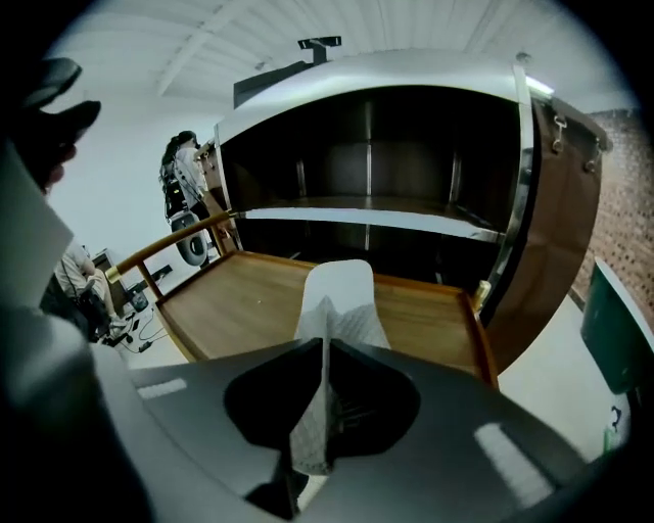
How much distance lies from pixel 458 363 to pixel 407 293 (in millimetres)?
139

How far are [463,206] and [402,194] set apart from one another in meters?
0.25

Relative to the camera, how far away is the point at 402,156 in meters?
0.52

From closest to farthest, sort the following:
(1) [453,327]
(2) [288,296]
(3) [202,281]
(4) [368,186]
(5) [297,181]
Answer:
(1) [453,327]
(2) [288,296]
(3) [202,281]
(4) [368,186]
(5) [297,181]

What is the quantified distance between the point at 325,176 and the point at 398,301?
0.68m

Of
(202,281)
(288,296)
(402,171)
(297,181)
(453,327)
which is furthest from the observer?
(297,181)

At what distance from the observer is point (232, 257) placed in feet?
1.46

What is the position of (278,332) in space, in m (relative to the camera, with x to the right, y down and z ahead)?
(-0.076, 0.109, 0.217)

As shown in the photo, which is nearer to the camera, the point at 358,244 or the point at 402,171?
the point at 402,171

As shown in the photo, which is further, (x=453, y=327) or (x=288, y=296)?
(x=288, y=296)

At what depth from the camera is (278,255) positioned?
0.73 metres

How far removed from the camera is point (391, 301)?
24.6 centimetres

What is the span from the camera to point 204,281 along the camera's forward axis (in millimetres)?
344

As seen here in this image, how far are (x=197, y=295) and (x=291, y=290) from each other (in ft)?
0.77

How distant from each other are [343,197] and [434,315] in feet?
1.74

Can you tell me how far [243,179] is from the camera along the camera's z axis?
475 millimetres

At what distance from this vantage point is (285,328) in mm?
224

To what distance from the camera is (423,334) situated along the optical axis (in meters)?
0.19

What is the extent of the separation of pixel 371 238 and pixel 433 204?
1.160ft

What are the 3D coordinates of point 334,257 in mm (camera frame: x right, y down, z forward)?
(34, -16, 801)

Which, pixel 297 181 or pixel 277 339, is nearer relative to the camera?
pixel 277 339

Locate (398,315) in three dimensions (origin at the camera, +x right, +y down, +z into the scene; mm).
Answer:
(110, 86, 224)

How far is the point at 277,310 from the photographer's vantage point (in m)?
0.26
